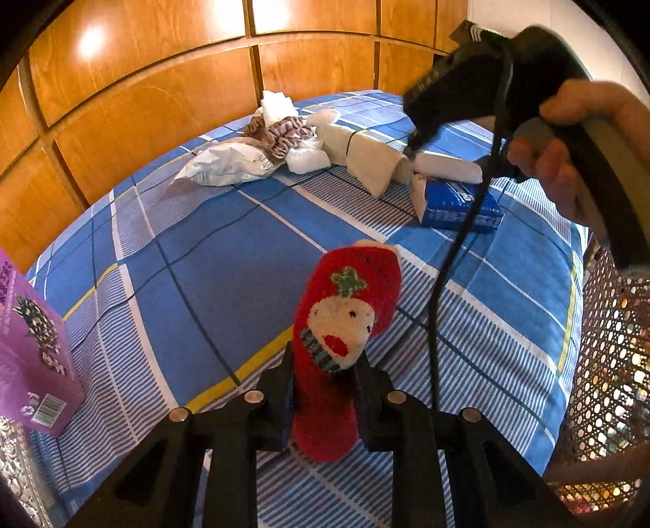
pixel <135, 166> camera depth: 11.6 in
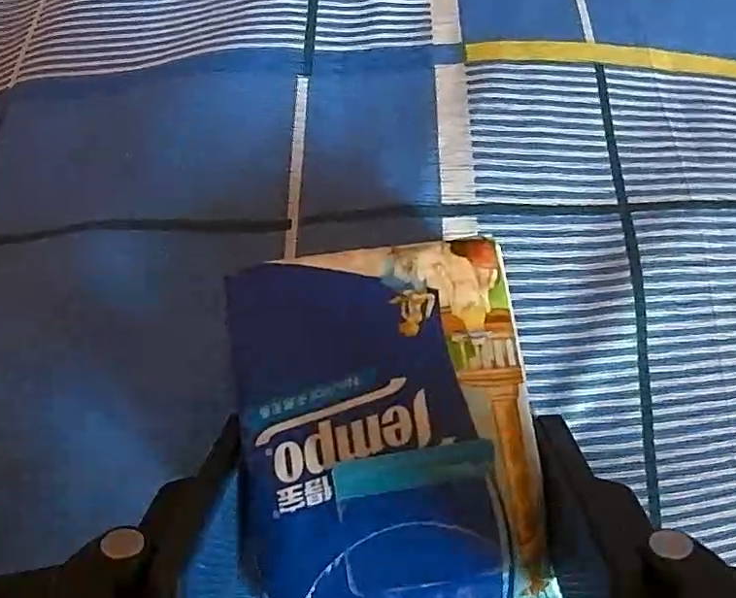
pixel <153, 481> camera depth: 5.1 in
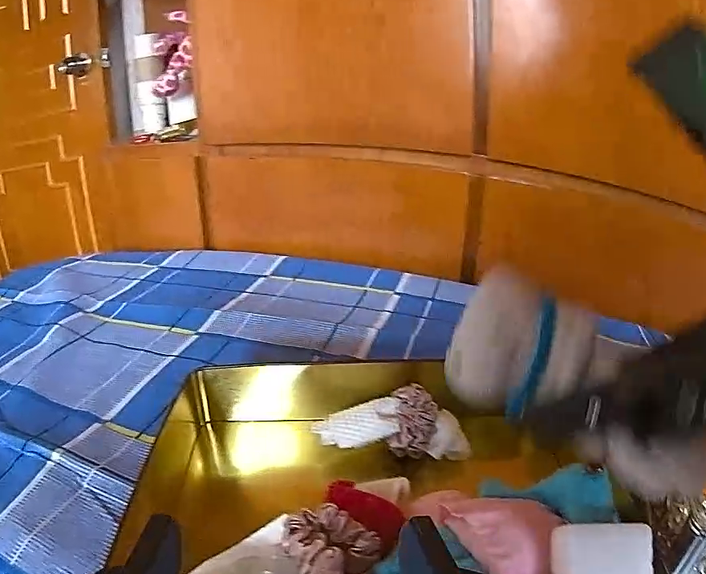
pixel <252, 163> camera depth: 26.2 in
